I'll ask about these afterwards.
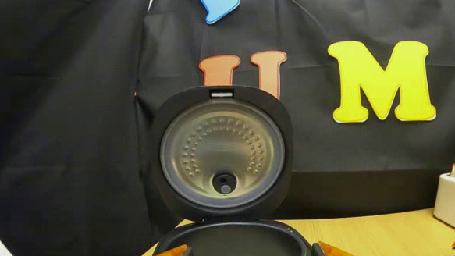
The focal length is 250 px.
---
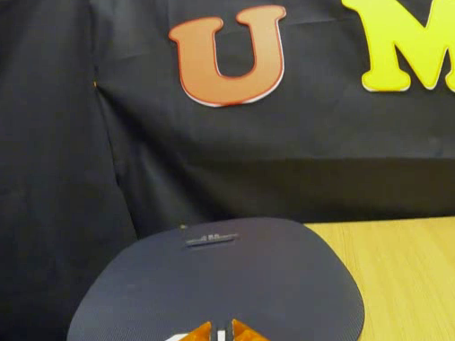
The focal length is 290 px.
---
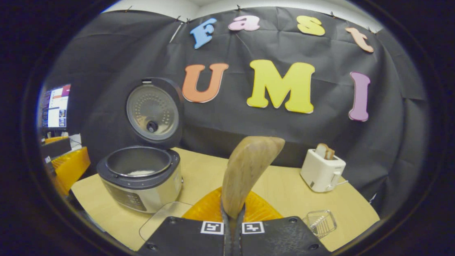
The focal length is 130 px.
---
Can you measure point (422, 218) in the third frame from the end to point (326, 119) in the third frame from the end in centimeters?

44.8 cm.

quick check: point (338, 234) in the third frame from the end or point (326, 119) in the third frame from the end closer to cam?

Point (338, 234) in the third frame from the end.

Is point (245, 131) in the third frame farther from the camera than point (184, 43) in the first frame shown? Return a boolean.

False

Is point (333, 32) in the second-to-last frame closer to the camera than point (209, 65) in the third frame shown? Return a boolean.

True

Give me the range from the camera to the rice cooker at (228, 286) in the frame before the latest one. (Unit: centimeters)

17.6 cm.

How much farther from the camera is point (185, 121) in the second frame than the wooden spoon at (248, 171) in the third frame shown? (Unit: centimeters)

61.0 cm.

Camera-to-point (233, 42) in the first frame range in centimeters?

80.6 cm.

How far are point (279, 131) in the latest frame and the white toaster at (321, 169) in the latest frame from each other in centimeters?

31.5 cm.

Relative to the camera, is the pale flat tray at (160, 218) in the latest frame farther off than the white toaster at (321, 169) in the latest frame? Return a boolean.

False

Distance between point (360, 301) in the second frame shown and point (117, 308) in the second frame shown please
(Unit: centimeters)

16.0 cm.

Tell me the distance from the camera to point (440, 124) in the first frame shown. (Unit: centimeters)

52.1 cm.

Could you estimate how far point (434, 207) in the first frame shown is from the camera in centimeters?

53.4 cm.

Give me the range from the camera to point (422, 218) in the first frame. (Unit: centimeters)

49.5 cm.

